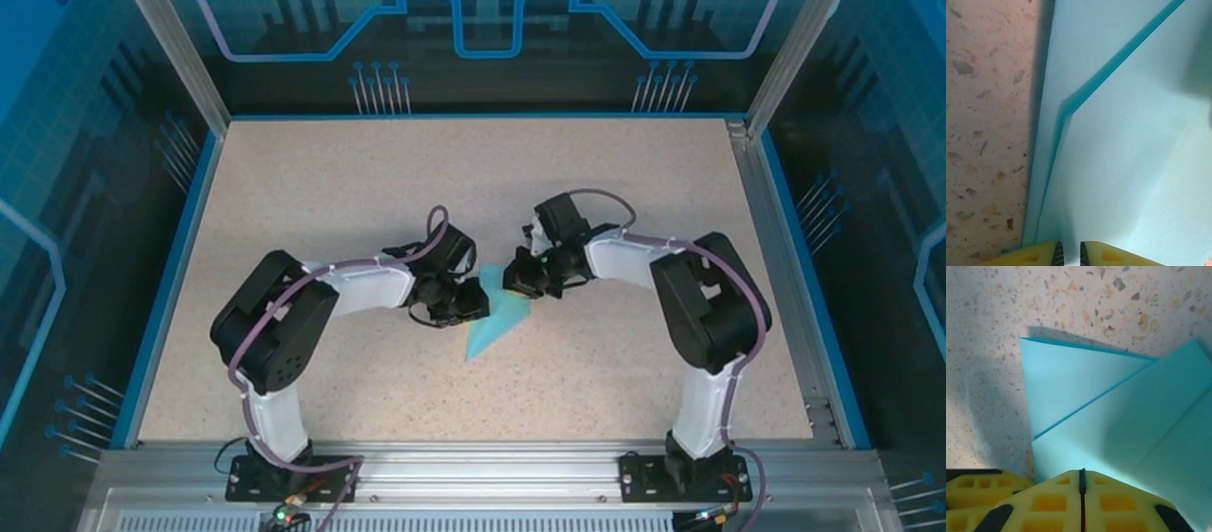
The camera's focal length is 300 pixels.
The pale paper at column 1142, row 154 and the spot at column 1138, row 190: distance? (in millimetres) The direct distance between the pale paper at column 1142, row 154 and the spot at column 1138, row 190 works out to 13 millimetres.
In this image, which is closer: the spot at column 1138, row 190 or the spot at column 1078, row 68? The nearer to the camera, of the spot at column 1138, row 190 and the spot at column 1078, row 68, is the spot at column 1078, row 68.
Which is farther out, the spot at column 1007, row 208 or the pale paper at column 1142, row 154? Of the spot at column 1007, row 208 and the pale paper at column 1142, row 154, the one farther from the camera is the pale paper at column 1142, row 154.
